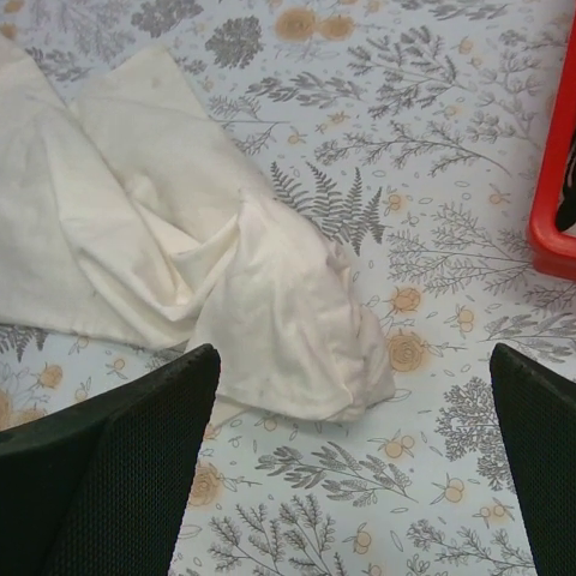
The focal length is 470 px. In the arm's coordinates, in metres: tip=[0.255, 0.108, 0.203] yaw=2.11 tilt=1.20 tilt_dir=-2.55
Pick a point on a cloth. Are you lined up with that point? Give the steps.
Cloth: pixel (125, 227)
Where the gripper would land, going straight down: (393, 407)
Error right in the image ~ -0.193 m
Error up in the image ~ 0.129 m
Image right, in the arm's axes = (cos(yaw), sin(yaw)) = (cos(2.11), sin(2.11)) = (-0.513, 0.858)
Image up, in the arm's axes = (-sin(yaw), cos(yaw)) = (-0.858, -0.513)
Move = error right * image right + error up * image up = -0.193 * (-0.513, 0.858) + 0.129 * (-0.858, -0.513) = (-0.012, -0.232) m
Goal = tip + move = (0.255, 0.108) + (-0.012, -0.232) = (0.243, -0.124) m
Distance to move = sqrt((-0.012)**2 + (-0.232)**2) = 0.232 m
Lined up (within 0.02 m)? 0.232 >= 0.02, so no
